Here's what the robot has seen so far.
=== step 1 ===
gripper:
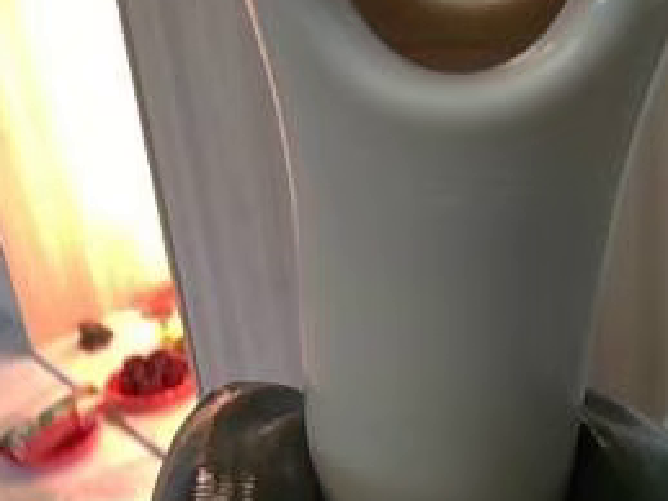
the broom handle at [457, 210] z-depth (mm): 65
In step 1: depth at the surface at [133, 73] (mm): 1132
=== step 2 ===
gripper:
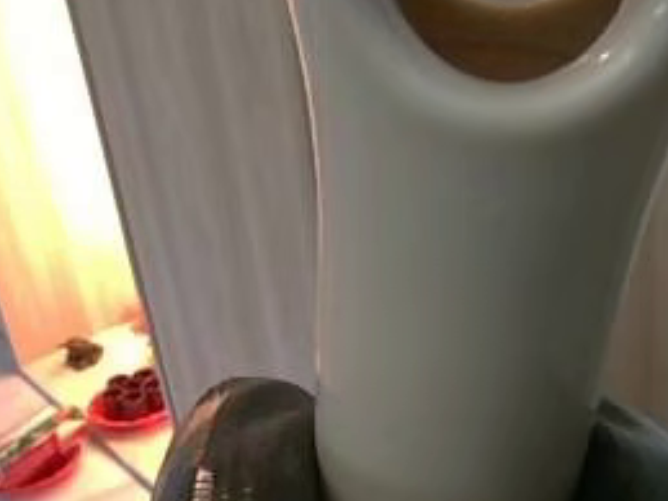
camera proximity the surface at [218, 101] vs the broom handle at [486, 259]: broom handle at [486, 259]
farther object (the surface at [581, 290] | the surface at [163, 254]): surface at [163, 254]
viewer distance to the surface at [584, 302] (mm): 72
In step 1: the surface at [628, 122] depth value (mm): 66
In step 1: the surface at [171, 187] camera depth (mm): 1161
